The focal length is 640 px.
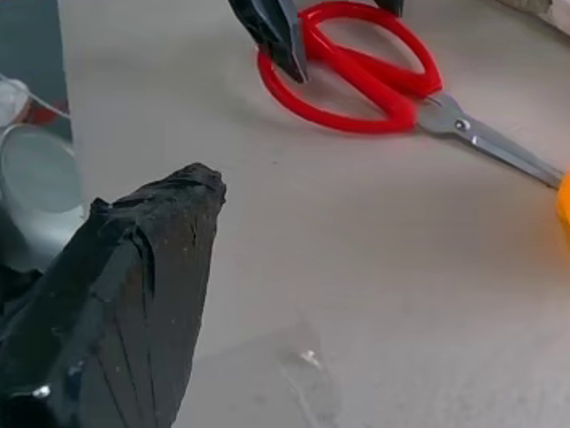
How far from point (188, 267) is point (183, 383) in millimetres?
15

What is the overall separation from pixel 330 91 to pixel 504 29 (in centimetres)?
10.2

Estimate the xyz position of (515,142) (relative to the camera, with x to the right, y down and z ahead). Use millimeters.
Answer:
(102, -31, 273)

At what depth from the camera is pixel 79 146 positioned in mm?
279

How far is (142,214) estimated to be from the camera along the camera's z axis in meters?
0.080

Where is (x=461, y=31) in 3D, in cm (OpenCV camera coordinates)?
(9.0, -9.3, 31.1)

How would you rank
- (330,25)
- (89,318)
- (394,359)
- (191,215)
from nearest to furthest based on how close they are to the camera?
(89,318), (191,215), (394,359), (330,25)

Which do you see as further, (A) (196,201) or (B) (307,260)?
(B) (307,260)

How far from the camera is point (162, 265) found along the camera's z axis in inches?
3.15

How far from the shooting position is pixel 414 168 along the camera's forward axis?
269 millimetres

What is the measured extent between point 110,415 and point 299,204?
196 mm

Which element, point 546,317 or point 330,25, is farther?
point 330,25

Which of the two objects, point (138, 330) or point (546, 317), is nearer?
point (138, 330)

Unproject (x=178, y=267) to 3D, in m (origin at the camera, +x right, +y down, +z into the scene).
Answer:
(-0.014, 0.007, 0.087)

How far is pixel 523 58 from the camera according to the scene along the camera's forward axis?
0.988 ft

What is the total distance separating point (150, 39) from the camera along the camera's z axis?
0.308m

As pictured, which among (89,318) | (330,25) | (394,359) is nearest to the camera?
(89,318)

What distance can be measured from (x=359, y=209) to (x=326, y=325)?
50 mm

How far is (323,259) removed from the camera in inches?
9.74

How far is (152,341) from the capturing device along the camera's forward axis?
7.7cm

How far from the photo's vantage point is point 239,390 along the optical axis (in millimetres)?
224

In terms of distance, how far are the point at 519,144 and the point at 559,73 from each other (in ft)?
0.178
